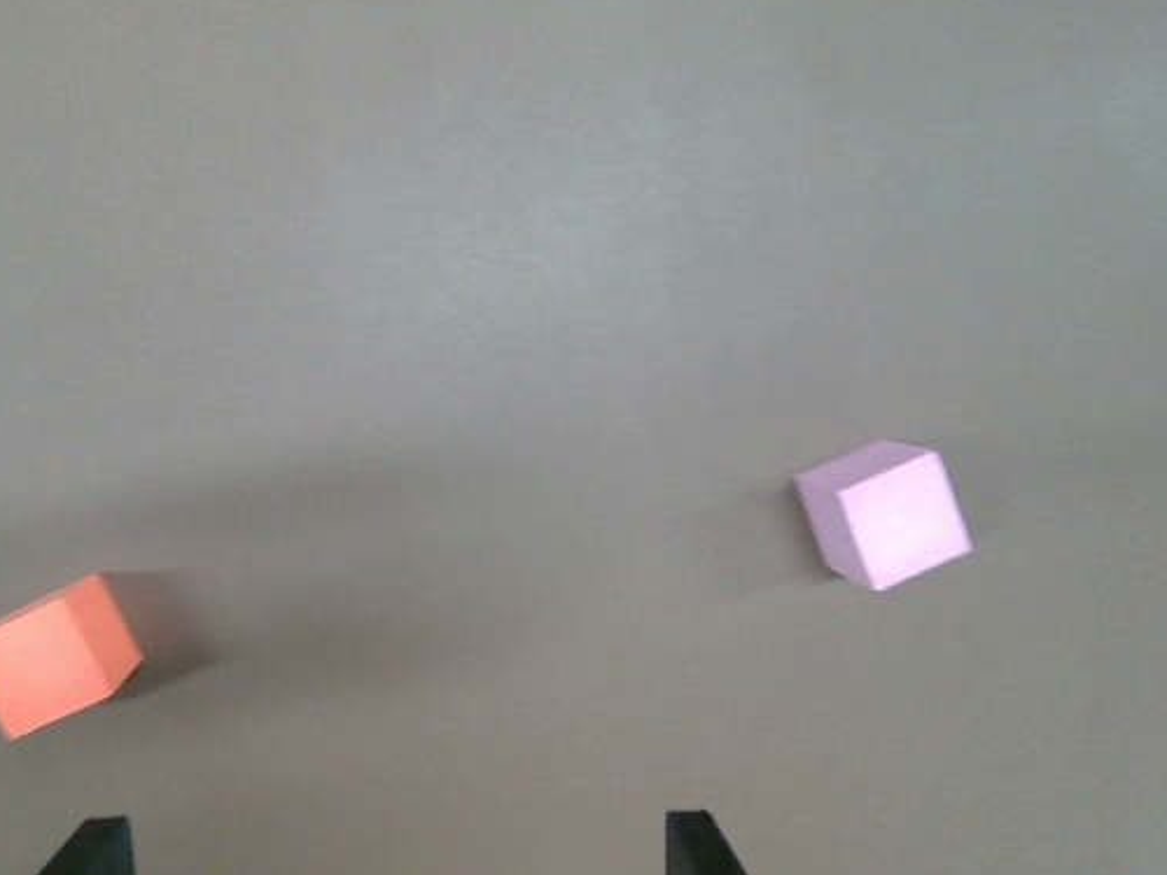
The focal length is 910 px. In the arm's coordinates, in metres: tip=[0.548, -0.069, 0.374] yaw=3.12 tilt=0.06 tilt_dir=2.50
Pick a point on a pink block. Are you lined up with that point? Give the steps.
Pink block: at (881, 505)
Going straight down, the gripper lands at: (408, 503)
Error right in the image ≈ 0.257 m
Error up in the image ≈ 0.004 m
Image right, in the arm's axes = (cos(yaw), sin(yaw)) = (cos(3.12), sin(3.12)) = (-1.000, 0.022)
Image up, in the arm's axes = (-sin(yaw), cos(yaw)) = (-0.022, -1.000)
Move = error right · image right + error up · image up = 0.257 · (-1.000, 0.022) + 0.004 · (-0.022, -1.000) = (-0.257, 0.002) m
Target = tip + move = (0.548, -0.069) + (-0.257, 0.002) = (0.291, -0.067) m
Length of the move = √((-0.257)² + 0.002²) = 0.257 m
Lined up (within 0.02 m)? 0.257 ≥ 0.02, so no
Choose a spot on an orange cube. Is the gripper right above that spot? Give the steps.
Orange cube: at (54, 656)
Going straight down, the gripper lands at: (408, 503)
Error right in the image ≈ -0.189 m
Error up in the image ≈ -0.069 m
Image right, in the arm's axes = (cos(yaw), sin(yaw)) = (cos(3.12), sin(3.12)) = (-1.000, 0.022)
Image up, in the arm's axes = (-sin(yaw), cos(yaw)) = (-0.022, -1.000)
Move = error right · image right + error up · image up = -0.189 · (-1.000, 0.022) + (-0.069) · (-0.022, -1.000) = (0.191, 0.065) m
Target = tip + move = (0.548, -0.069) + (0.191, 0.065) = (0.739, -0.004) m
Length of the move = √(0.191² + 0.065²) = 0.202 m
Lined up (within 0.02 m)? 0.202 ≥ 0.02, so no
